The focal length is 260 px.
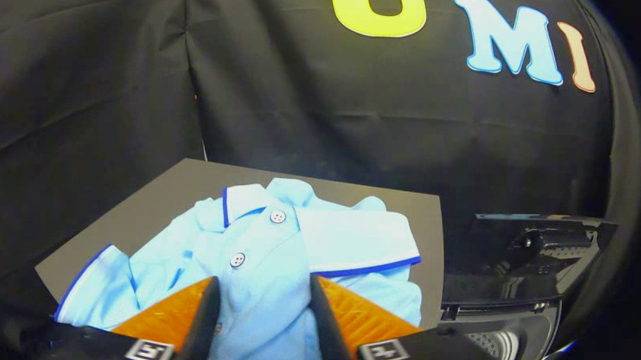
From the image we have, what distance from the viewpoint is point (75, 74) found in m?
0.381

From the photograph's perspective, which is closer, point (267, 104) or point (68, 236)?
point (68, 236)

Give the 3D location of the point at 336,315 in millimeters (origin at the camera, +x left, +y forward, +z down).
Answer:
(-10, 98, 66)

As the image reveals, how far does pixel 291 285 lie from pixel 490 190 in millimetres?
880

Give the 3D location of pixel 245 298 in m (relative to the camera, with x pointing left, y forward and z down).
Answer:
(0.036, 0.118, 0.071)

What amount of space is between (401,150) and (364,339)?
79.2cm

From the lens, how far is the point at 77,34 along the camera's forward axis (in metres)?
0.332

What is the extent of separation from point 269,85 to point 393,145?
454 millimetres

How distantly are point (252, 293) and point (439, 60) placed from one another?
2.648ft

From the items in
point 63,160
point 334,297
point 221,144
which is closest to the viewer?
point 334,297

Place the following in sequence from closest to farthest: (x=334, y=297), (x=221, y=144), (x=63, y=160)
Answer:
1. (x=334, y=297)
2. (x=63, y=160)
3. (x=221, y=144)

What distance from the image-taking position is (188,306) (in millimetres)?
96

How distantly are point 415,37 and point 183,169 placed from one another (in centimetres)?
73.9

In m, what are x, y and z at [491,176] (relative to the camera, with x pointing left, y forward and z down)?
(-0.581, 0.741, -0.013)

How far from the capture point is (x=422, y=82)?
69.2 cm

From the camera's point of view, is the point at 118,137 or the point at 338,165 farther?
the point at 338,165

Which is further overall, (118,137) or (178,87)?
(178,87)

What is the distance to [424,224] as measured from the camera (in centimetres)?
25.0

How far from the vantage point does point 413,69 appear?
68.1cm

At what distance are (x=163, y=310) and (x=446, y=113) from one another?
828mm

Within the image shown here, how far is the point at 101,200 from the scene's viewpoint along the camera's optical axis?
0.550m

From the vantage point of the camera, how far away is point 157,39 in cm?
56.5

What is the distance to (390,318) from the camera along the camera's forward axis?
0.094 meters
